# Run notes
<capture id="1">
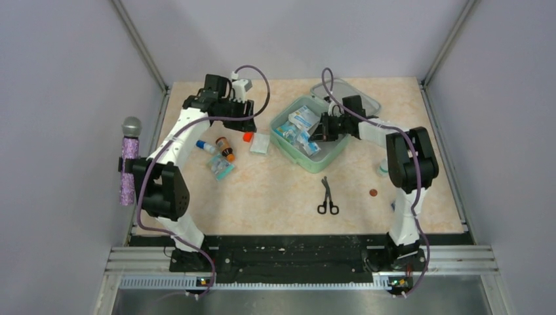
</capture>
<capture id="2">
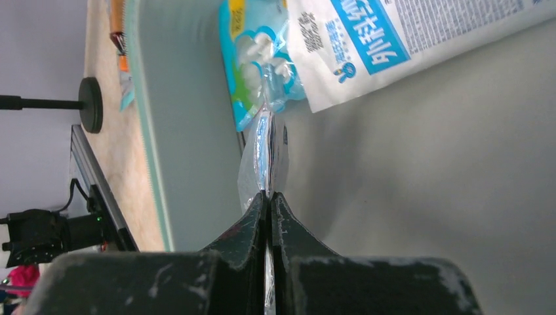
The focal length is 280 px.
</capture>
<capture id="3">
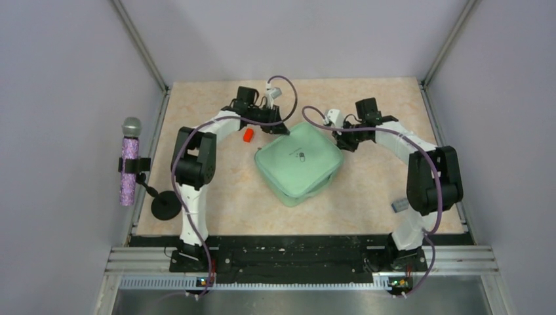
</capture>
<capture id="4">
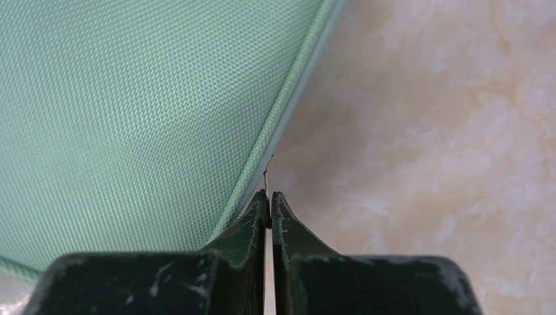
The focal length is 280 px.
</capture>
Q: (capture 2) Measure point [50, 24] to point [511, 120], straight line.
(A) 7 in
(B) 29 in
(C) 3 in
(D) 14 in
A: (B) 29 in
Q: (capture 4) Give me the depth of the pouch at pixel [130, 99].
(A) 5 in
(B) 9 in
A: (A) 5 in
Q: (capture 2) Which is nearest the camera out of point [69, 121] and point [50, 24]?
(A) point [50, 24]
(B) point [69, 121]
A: (A) point [50, 24]
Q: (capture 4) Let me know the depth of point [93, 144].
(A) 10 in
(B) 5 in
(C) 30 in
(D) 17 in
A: (B) 5 in
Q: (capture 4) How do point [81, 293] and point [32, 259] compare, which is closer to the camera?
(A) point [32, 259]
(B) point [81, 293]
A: (B) point [81, 293]
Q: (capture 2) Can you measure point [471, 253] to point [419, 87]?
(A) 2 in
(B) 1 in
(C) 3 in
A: (C) 3 in
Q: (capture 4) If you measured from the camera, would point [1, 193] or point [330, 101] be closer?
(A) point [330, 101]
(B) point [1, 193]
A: (B) point [1, 193]
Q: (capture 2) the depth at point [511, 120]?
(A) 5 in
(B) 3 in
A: (A) 5 in
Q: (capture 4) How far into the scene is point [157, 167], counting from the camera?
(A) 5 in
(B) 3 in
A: (A) 5 in
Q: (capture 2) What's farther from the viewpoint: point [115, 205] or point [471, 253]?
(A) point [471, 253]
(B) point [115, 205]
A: (B) point [115, 205]
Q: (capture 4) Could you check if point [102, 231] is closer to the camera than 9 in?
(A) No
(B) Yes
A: (B) Yes
